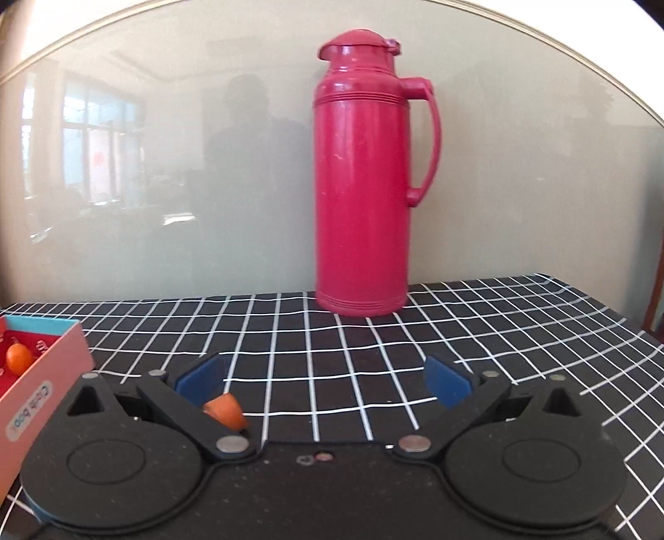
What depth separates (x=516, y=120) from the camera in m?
0.448

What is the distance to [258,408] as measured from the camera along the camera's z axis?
24.0 centimetres

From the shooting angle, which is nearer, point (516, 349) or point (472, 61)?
point (516, 349)

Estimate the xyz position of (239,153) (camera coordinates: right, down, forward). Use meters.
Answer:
(-0.133, -0.198, 0.436)

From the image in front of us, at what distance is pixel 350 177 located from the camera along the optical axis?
35.8cm

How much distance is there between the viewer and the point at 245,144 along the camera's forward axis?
432 millimetres

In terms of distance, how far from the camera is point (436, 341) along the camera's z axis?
334 mm

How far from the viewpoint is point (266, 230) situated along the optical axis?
1.567 feet

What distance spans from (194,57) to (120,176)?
236mm

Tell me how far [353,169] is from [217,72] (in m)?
0.288

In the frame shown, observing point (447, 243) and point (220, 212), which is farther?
point (447, 243)

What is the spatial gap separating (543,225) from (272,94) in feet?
1.879

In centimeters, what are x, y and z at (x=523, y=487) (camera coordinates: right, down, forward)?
(3.5, 3.7, 3.7)

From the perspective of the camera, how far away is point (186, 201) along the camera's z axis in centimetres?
44.9

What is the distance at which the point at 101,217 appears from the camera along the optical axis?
435mm

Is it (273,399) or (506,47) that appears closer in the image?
(273,399)

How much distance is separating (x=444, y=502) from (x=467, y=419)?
2.7cm
